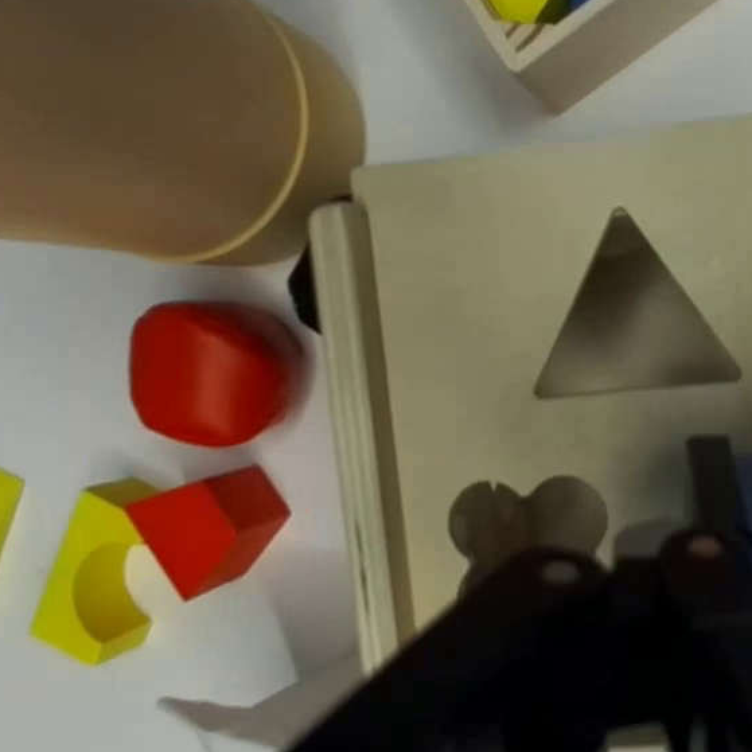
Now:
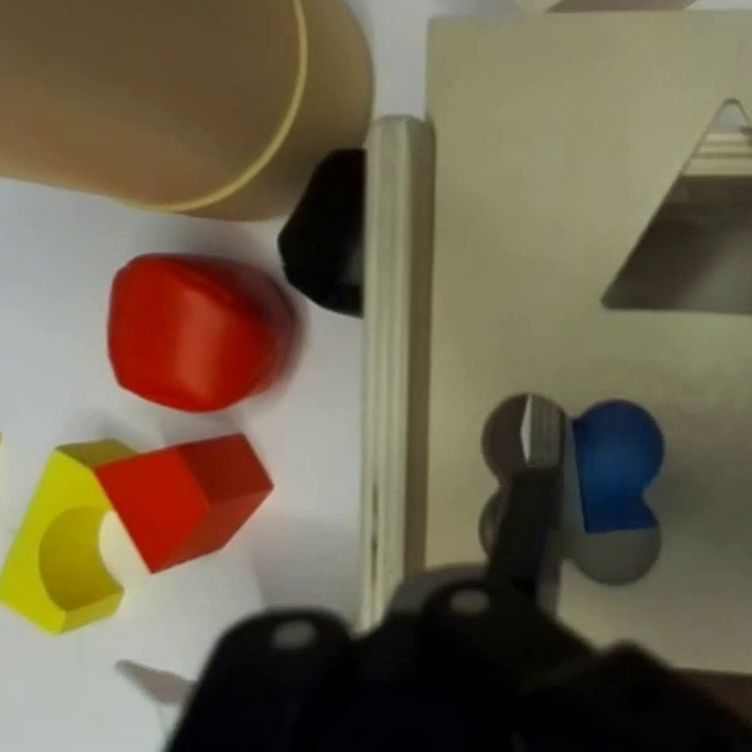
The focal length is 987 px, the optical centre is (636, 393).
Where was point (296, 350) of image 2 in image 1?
[306, 383]
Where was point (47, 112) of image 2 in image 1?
[89, 185]
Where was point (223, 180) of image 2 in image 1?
[233, 234]
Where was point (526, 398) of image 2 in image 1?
moved
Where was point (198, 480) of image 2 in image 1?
[223, 511]
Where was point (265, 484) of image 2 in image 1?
[283, 511]
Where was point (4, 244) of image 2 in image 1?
[19, 300]
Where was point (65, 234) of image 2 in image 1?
[77, 288]
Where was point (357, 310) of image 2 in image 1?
hidden
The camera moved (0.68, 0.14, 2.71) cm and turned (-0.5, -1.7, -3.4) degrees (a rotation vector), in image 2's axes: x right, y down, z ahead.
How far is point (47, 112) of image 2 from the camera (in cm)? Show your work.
Match in image 1: (89, 185)
Lens distortion: small
Corrected for the turn = (89, 185) rotated by (0.5, 1.7, 3.4) degrees = (139, 149)
Disparity in x = 139 - 47 = 92 px
Pixels from centre = 139 - 636 = -497 px
Depth = (focal length * move right - pixels from centre * move ahead) / disparity = (987 * 0.68 - (-497) * 2.71) / 92 = (671.16 - (-1346.87)) / 92 = 2018.03 / 92 = 21.9 cm
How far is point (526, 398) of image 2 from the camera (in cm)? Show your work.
Match in image 1: it moved, so can't triangulate
Estimated depth ≈ 18.3 cm
